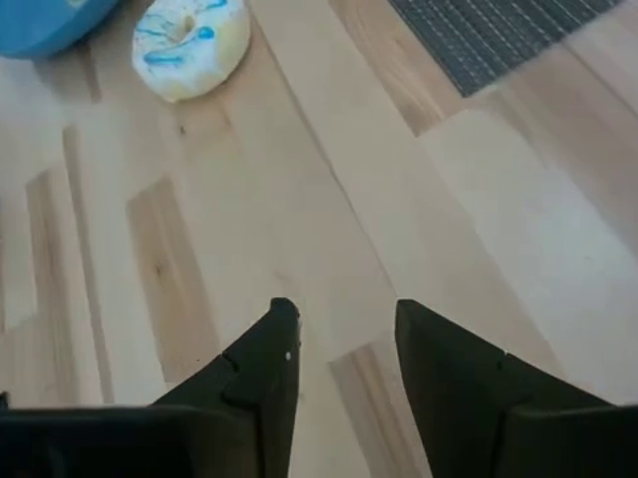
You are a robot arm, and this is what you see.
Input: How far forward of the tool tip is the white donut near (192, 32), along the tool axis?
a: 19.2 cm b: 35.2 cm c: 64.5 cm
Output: a
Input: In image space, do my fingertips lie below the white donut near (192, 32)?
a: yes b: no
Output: a
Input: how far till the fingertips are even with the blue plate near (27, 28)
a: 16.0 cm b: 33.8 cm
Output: b
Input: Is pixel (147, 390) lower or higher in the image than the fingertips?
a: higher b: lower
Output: b
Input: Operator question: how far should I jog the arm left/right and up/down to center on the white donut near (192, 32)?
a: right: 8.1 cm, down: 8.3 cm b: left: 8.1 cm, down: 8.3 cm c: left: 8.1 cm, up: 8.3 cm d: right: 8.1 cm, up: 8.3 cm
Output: c
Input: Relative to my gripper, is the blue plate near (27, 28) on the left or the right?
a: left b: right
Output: a
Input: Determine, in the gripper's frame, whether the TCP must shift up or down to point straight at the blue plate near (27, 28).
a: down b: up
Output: b
